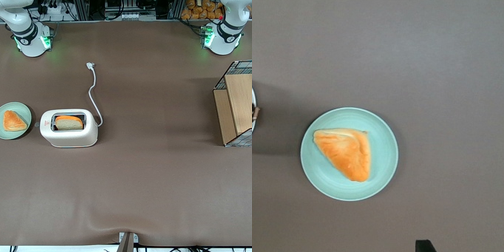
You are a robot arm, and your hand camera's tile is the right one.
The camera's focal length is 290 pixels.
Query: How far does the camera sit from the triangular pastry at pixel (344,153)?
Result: About 55.4 centimeters
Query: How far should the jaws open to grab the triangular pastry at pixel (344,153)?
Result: About 9.3 centimeters
